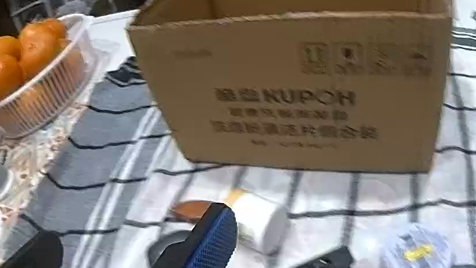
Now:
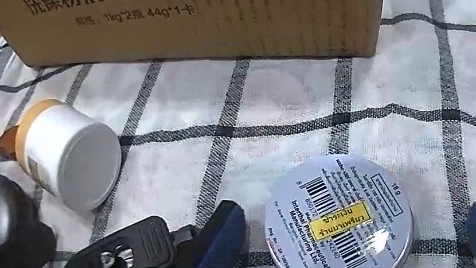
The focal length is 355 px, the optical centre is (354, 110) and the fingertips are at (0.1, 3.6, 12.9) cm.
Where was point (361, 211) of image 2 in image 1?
[430, 248]
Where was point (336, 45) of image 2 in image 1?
[411, 167]
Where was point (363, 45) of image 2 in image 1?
[425, 167]
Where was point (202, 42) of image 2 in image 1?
[335, 163]
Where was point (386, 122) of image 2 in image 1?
[438, 208]
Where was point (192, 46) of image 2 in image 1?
[328, 164]
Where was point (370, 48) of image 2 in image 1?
[429, 168]
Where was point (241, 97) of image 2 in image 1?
[358, 195]
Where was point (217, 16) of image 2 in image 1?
[349, 152]
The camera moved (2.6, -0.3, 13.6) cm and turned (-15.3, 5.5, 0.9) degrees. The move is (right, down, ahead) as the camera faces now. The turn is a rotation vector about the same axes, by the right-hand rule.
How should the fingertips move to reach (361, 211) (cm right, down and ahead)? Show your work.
Same point in image 1: (430, 248)
Lens distortion: too large to triangulate
Depth ≈ 11.1 cm
Right of the camera = (x - centre x) * depth / focal length = (361 - 354) * 11.1 / 355 = 0.2 cm
Down from the camera = (y - centre y) * depth / focal length = (211 - 110) * 11.1 / 355 = 3.2 cm
From the fingertips = (right, down, depth) - fingertips = (0.2, 3.2, 11.1) - (0.1, 3.6, 12.9) = (0.1, -0.4, -1.8) cm
Between the fingers? yes
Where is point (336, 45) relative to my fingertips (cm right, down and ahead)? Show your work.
Same point in image 1: (411, 167)
Lens distortion: small
Corrected for the turn = (411, 167) rotated by (15.3, -5.5, -0.9) degrees = (376, 71)
Disparity in x = 376 - 336 = 40 px
Pixels from centre = 376 - 354 = 22 px
Depth = (focal length * move right - pixels from centre * move ahead) / disparity = (355 * 2.6 - 22 * 13.6) / 40 = (923 - 299.2) / 40 = 623.8 / 40 = 15.6 cm
Right of the camera = (x - centre x) * depth / focal length = (336 - 354) * 15.6 / 355 = -0.8 cm
Down from the camera = (y - centre y) * depth / focal length = (45 - 110) * 15.6 / 355 = -2.9 cm
From the fingertips = (right, down, depth) - fingertips = (-0.8, -2.9, 15.6) - (0.1, 3.6, 12.9) = (-0.9, -6.5, 2.7) cm
Between the fingers? no
